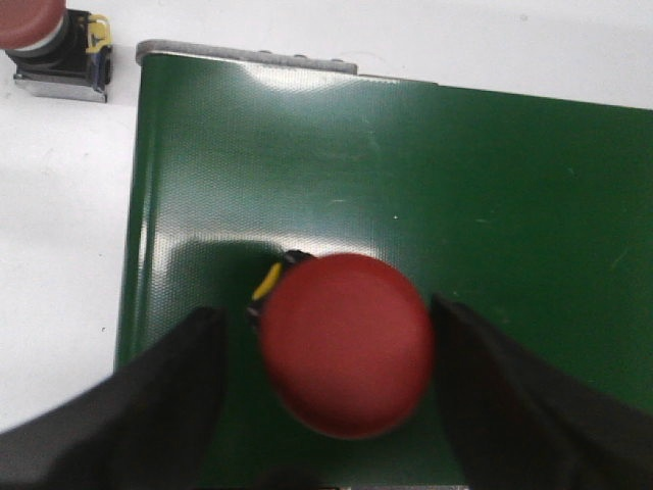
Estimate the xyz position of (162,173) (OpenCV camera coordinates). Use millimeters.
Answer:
(-59, -18, 179)

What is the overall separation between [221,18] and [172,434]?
219mm

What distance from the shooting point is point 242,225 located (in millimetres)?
182

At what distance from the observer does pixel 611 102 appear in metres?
0.29

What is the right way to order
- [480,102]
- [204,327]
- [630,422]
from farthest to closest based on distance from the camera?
[480,102] → [204,327] → [630,422]

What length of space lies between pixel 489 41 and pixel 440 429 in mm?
204

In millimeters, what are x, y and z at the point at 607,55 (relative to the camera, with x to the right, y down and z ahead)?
(160, -95, 288)

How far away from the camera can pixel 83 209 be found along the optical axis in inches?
9.35

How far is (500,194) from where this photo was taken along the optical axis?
0.20 meters

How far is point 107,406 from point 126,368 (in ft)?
0.05

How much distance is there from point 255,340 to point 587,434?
0.425ft

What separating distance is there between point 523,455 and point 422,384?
3.2cm

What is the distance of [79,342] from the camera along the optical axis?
233 millimetres

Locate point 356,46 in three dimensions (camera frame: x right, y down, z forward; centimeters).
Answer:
(1.5, -9.3, 26.5)

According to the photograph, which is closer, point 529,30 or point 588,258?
point 588,258

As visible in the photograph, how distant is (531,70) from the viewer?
0.28 meters

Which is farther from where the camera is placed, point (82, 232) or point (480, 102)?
point (82, 232)

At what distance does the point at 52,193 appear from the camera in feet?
0.78

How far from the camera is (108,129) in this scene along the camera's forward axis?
0.24m

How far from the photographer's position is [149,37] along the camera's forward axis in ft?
0.82

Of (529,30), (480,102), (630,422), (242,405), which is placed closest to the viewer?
(630,422)

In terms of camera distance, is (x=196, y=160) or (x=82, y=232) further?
(x=82, y=232)
